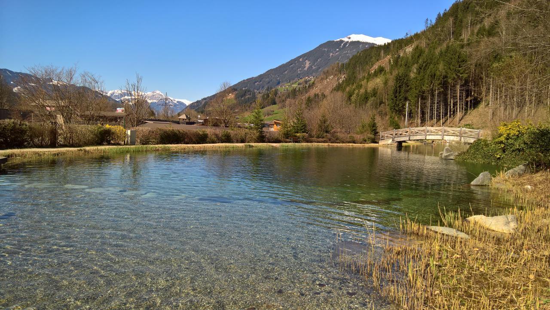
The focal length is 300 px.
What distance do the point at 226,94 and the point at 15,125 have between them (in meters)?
45.8

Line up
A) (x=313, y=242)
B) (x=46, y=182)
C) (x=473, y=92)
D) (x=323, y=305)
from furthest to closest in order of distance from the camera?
(x=473, y=92) > (x=46, y=182) > (x=313, y=242) > (x=323, y=305)

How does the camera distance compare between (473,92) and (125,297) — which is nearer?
(125,297)

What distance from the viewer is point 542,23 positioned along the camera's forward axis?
30.9 feet

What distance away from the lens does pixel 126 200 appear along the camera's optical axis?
10.1 meters

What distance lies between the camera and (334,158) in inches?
1166

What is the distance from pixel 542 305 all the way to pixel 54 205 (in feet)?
38.2

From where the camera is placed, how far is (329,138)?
2351 inches

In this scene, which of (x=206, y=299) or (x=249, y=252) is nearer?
(x=206, y=299)

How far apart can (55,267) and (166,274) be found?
195 cm

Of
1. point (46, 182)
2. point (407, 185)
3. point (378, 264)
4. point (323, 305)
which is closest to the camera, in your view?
point (323, 305)

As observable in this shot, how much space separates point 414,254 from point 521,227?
12.2 ft

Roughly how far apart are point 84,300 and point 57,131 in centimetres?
3007

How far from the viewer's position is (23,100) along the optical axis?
4556 centimetres

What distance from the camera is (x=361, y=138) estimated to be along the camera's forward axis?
196 feet

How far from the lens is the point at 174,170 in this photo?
17891 mm

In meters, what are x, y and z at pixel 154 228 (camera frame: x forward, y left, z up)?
(7.36, 3.01, -1.83)

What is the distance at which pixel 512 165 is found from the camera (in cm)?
2075

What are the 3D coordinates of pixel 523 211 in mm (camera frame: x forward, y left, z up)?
(8836, -7427, -1678)

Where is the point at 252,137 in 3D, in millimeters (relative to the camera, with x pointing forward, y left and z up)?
(50500, 3859, 2903)

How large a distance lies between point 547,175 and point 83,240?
1742 centimetres

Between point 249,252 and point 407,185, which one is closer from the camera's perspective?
point 249,252

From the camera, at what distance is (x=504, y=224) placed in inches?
294
